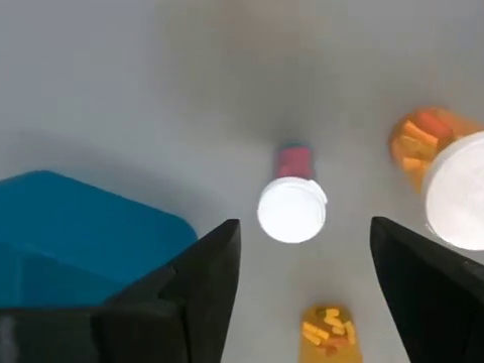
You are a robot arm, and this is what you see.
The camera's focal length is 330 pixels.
> Would tapping the orange bottle at (470,182) from the left move it closer to the middle of the image?
(a) no
(b) yes
a
> Laying a cloth over one half of the frame, right or left, which half leaves the orange bottle at (470,182) covered?
(a) left
(b) right
b
